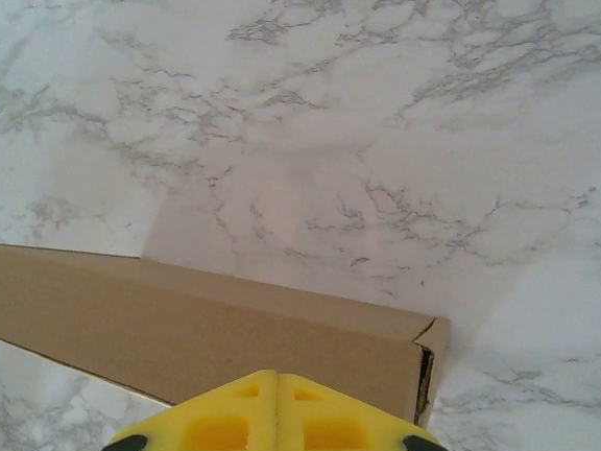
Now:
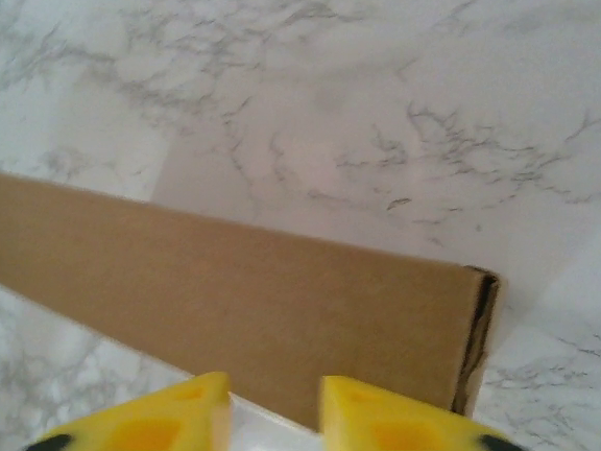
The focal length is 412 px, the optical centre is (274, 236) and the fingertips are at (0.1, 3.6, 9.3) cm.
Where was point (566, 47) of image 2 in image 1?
[482, 146]
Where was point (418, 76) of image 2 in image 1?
[374, 159]
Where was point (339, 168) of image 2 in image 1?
[310, 230]
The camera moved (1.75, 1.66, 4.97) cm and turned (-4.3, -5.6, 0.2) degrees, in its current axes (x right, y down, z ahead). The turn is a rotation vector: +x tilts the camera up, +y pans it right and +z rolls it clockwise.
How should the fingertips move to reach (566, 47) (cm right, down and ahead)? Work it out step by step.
Same point in image 1: (482, 146)
Lens distortion: small
Corrected for the turn = (482, 146) rotated by (4.3, 5.6, -0.2) degrees = (540, 106)
Disparity in y = 106 - 47 = 59 px
Pixels from centre = 106 - 236 = -130 px
Depth = (focal length * move down - pixels from centre * move ahead) / disparity = (412 * 1.66 - (-130) * 4.97) / 59 = (683.92 - (-646.1)) / 59 = 1330.02 / 59 = 22.5 cm
Right of the camera ~ 16.1 cm
Down from the camera ~ -10.4 cm
Offset = (right, down, depth) - fingertips = (16.1, -10.4, 22.5) - (0.1, 3.6, 9.3) = (16.0, -14.0, 13.2) cm
Is that point where the fingertips would close? no
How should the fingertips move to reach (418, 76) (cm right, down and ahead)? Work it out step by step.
Same point in image 1: (374, 159)
Lens distortion: small
Corrected for the turn = (374, 159) rotated by (4.3, 5.6, -0.2) degrees = (420, 123)
Disparity in y = 123 - 76 = 47 px
Pixels from centre = 123 - 236 = -113 px
Depth = (focal length * move down - pixels from centre * move ahead) / disparity = (412 * 1.66 - (-113) * 4.97) / 47 = (683.92 - (-561.61)) / 47 = 1245.53 / 47 = 26.5 cm
Right of the camera = (x - centre x) * depth / focal length = (418 - 274) * 26.5 / 412 = 9.3 cm
Down from the camera = (y - centre y) * depth / focal length = (76 - 236) * 26.5 / 412 = -10.3 cm
Offset = (right, down, depth) - fingertips = (9.3, -10.3, 26.5) - (0.1, 3.6, 9.3) = (9.2, -13.9, 17.2) cm
Is that point where the fingertips would close? no
